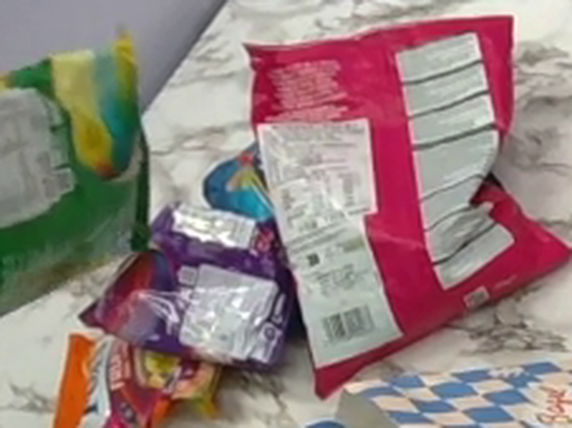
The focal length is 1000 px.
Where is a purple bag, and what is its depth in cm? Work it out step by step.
Position in the image: (210, 295)
Opposite edges: (178, 352), (210, 210)
Size in the image = sqrt((210 - 178)^2 + (352 - 210)^2) = 146 px
Actual size: about 10.5 cm
Distance from the camera = focal length * actual size / size in the image = 1000 * 10.5 / 146 = 71.9 cm
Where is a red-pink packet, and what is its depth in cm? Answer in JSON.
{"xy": [384, 124], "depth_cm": 68.8}
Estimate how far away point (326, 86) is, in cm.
70.3
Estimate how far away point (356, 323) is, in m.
0.653
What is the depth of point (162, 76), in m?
1.039
